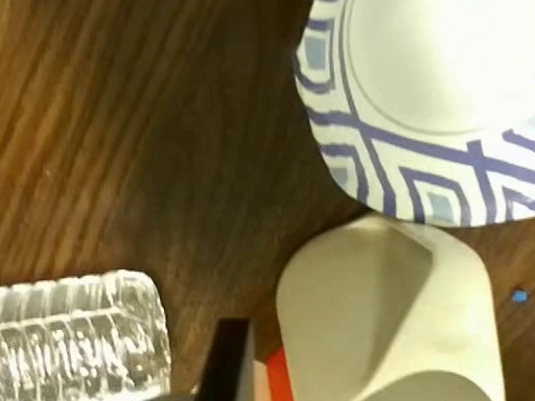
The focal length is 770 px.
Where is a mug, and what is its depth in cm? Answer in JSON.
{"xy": [366, 335], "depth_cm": 28.3}
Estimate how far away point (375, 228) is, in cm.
33.2
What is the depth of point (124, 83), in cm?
29.3
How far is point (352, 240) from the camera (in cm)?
33.1
